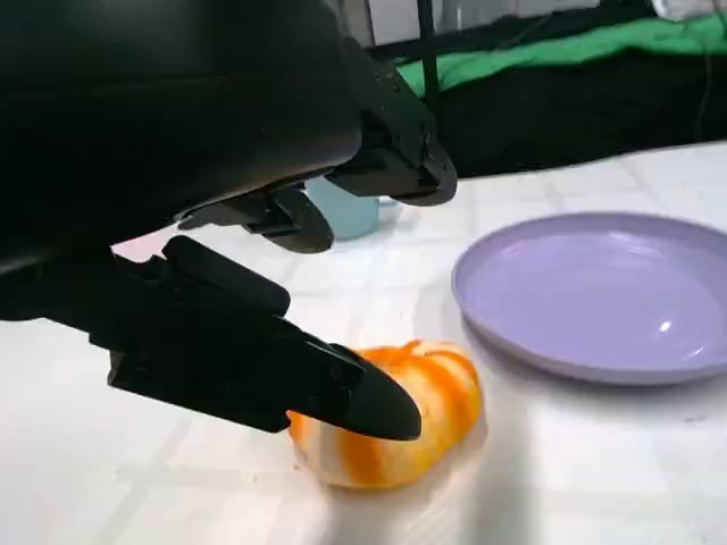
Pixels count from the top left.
**How far is the surface at column 558, row 401 away from the surface at column 710, row 478?**
Approx. 2.9 in

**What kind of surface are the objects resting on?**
A white tabletop with faint grid lines

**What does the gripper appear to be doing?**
Reaching for or handling an orange-and-white object

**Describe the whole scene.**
A black gripper extends from the left over a white surface, close to a rounded orange-and-white object. A purple plate sits to the right, and a light blue cup-like item is partly hidden behind the gripper. Dark and bright green material can be seen in the background.

